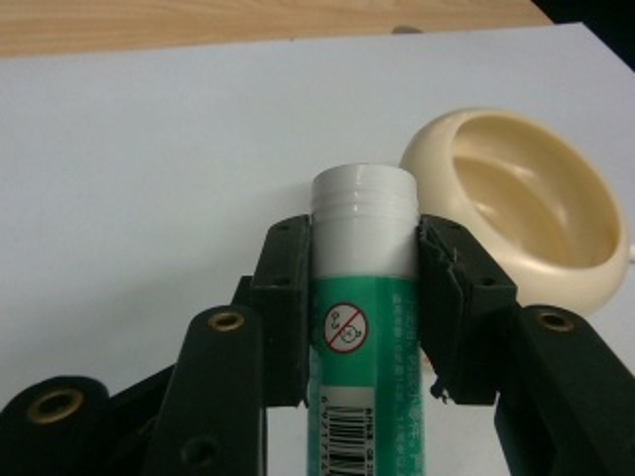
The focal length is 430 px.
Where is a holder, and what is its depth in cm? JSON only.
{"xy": [524, 225], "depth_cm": 21.4}
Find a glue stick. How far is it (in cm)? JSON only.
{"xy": [364, 328], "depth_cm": 8.8}
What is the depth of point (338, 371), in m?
0.086
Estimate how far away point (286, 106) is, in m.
0.297
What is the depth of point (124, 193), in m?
0.228
